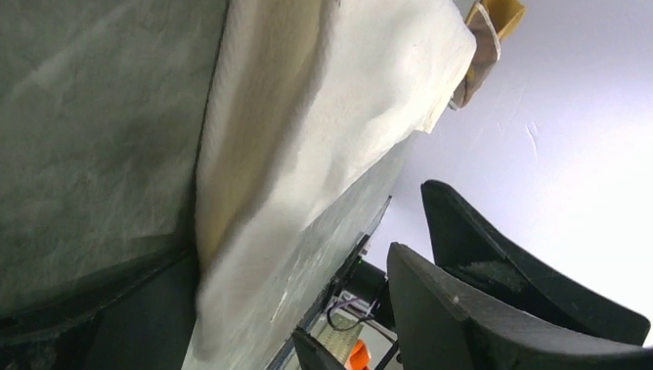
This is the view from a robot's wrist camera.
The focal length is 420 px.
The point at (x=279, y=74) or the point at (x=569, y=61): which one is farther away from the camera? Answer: I'd go with the point at (x=569, y=61).
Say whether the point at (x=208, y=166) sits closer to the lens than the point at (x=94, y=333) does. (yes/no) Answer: no
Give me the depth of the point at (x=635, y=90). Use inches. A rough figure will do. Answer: Somewhere near 30 in.
